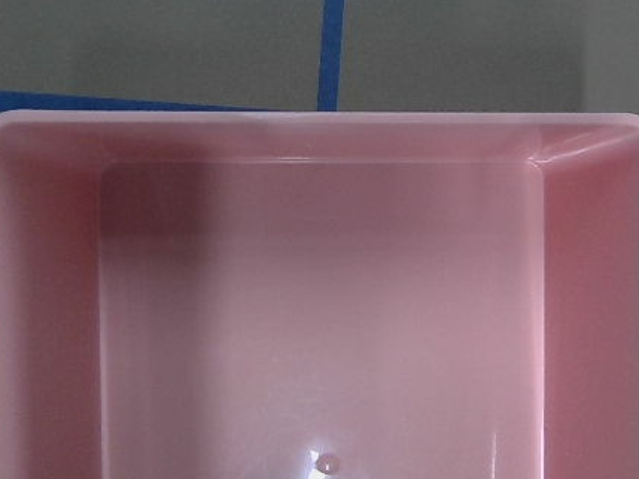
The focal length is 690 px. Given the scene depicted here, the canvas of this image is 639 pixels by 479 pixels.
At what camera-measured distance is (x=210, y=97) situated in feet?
1.125

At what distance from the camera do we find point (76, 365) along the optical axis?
31.9cm

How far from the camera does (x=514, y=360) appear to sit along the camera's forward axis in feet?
1.142

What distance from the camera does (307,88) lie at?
343mm

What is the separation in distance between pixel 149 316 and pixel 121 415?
0.051 metres

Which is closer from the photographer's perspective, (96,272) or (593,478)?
(593,478)

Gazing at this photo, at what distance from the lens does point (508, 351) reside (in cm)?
34.8

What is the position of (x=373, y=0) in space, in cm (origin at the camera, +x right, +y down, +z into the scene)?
(2.7, -12.0, 34.0)

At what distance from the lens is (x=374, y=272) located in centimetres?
34.6

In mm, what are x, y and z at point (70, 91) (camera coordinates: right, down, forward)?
(-121, -73, 343)

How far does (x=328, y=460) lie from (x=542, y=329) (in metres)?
0.127

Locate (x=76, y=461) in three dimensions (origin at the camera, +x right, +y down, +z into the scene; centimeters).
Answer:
(-10.9, 10.0, 32.1)

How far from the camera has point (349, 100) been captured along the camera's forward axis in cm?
34.3

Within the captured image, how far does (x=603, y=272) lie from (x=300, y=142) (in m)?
0.140

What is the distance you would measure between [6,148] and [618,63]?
28.5 centimetres

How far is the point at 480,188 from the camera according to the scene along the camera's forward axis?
0.344m

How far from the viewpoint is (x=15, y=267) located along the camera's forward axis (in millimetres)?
262

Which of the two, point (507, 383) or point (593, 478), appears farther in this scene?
point (507, 383)

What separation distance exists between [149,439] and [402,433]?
125 millimetres

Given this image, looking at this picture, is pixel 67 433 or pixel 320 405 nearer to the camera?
pixel 67 433

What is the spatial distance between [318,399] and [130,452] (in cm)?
9.5
